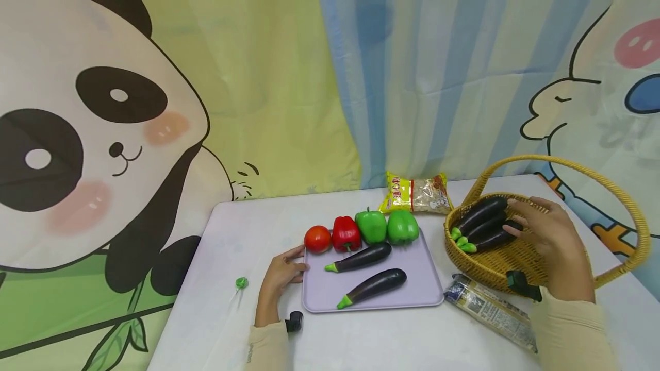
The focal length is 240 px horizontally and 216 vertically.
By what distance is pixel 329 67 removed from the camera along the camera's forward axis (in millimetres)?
468

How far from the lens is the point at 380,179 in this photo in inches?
28.78

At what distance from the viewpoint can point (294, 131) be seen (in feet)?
1.909

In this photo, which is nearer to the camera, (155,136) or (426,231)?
(155,136)

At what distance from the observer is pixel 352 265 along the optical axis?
22.25 inches

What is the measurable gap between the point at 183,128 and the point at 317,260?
478 millimetres

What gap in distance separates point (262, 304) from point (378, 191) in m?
0.452

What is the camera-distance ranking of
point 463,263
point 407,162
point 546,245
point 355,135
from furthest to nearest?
point 407,162 → point 355,135 → point 463,263 → point 546,245

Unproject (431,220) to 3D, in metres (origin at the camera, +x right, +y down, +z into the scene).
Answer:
(0.261, 0.099, 0.635)

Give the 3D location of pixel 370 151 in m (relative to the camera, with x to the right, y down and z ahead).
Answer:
(0.098, -0.100, 0.629)

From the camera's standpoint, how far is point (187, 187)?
633mm

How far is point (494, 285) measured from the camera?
0.490 meters

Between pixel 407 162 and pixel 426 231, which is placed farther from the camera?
pixel 407 162

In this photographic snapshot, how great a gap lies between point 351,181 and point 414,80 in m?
0.336

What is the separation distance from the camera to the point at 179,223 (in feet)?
1.986

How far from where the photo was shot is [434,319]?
463mm

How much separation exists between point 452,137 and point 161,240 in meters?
0.761

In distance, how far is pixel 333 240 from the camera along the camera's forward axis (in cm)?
58.3

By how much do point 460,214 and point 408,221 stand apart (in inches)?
5.05

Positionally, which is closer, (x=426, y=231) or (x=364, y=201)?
(x=426, y=231)

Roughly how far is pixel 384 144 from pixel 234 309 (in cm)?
56.5

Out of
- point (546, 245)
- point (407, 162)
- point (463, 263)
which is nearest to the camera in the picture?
point (546, 245)

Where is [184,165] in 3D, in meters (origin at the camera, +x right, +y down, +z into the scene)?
(-0.379, -0.058, 0.617)
